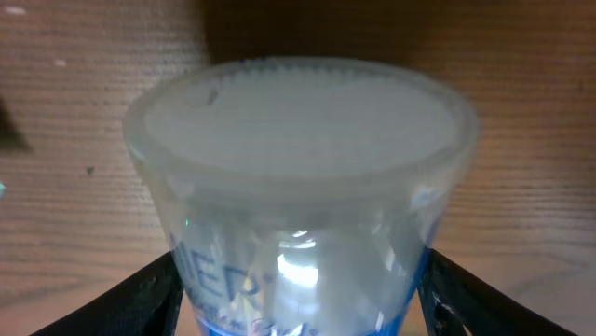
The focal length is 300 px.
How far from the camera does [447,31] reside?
0.11 metres

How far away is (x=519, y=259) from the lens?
175 mm

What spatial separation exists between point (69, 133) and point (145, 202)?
0.04 meters

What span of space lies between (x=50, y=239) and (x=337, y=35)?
0.16 meters

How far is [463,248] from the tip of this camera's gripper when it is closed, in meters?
0.12

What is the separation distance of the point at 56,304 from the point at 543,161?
0.868ft

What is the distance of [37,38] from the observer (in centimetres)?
10.1

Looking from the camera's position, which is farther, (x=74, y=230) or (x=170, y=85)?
(x=74, y=230)

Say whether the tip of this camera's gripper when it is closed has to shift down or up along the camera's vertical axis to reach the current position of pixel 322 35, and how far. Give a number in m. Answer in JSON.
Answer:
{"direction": "up", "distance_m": 0.081}

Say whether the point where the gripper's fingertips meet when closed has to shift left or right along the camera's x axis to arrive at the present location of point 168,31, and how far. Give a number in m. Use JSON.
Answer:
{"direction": "left", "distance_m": 0.043}

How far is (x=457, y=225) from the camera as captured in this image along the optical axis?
0.517ft

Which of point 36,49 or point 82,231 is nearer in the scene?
point 36,49

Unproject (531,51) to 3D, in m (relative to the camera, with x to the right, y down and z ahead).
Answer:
(0.090, -0.044, 0.114)

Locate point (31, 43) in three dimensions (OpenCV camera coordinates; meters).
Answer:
(-0.090, -0.042, 0.102)

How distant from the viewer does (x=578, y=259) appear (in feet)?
0.59

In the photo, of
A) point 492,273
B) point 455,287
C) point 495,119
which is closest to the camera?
point 455,287

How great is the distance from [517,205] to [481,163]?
38mm

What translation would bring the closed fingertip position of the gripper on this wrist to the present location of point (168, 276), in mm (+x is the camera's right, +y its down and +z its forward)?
(-33, -6, -17)

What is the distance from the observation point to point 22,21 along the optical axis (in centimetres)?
9.8

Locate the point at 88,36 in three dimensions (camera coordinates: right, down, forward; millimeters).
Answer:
(-70, -44, 102)

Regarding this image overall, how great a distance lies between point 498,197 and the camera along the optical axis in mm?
150

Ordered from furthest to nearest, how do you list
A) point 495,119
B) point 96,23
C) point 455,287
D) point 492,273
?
point 492,273, point 495,119, point 96,23, point 455,287

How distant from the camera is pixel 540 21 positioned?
0.357 ft

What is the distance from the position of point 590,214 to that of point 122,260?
248 millimetres

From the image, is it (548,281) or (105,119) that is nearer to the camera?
(105,119)

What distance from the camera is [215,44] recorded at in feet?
0.35

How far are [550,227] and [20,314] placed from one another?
0.30 m
